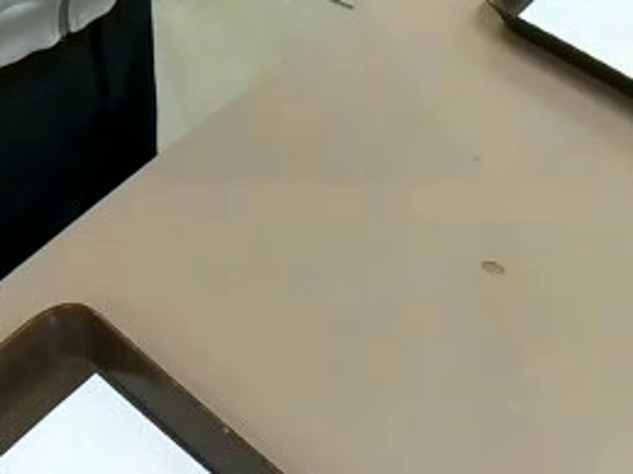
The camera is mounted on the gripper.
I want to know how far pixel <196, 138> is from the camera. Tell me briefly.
From the viewpoint of this photo, pixel <196, 138> is 65.2 centimeters away.
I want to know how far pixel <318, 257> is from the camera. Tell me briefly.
From the viewpoint of this photo, pixel <318, 257> is 59.1 centimeters away.
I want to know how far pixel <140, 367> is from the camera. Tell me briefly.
From the viewpoint of this photo, pixel <140, 367> is 51.4 centimeters away.
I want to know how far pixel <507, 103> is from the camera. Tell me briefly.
From the viewpoint of this photo, pixel <507, 103> is 68.8 centimeters away.
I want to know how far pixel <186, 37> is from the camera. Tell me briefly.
From the viewpoint of this photo, pixel <186, 37> is 203.4 centimeters away.
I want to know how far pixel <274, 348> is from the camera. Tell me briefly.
From the viewpoint of this photo, pixel <274, 348> is 54.8 centimeters away.
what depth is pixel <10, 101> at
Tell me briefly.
The distance between the lens and pixel <10, 101> is 69.6 centimeters.
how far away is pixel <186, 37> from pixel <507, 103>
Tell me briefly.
As the crow flies, pixel <507, 103> to pixel <186, 37> is 146.7 centimeters.
